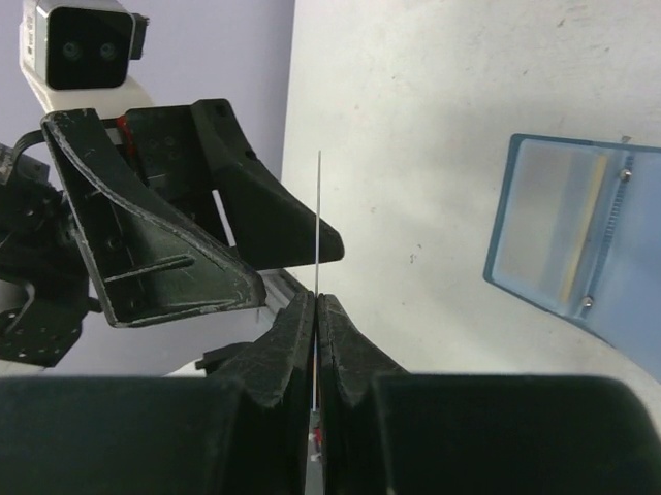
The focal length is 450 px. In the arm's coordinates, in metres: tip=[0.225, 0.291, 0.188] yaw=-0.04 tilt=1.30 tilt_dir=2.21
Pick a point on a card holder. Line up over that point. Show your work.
Card holder: pixel (627, 222)
Going straight down, the gripper lands at: (627, 280)
Error right in the image ≈ -0.002 m
Error up in the image ≈ 0.029 m
Image right, in the arm's axes = (cos(yaw), sin(yaw)) = (cos(-0.04), sin(-0.04)) = (0.999, -0.040)
Image up, in the arm's axes = (-sin(yaw), cos(yaw)) = (0.040, 0.999)
Move = error right * image right + error up * image up = -0.002 * (0.999, -0.040) + 0.029 * (0.040, 0.999) = (-0.001, 0.029) m
Goal = tip + move = (0.225, 0.291) + (-0.001, 0.029) = (0.224, 0.320) m
Length of the move = sqrt((-0.001)^2 + 0.029^2) = 0.029 m
Already lined up (within 0.02 m)? 0.029 >= 0.02, so no
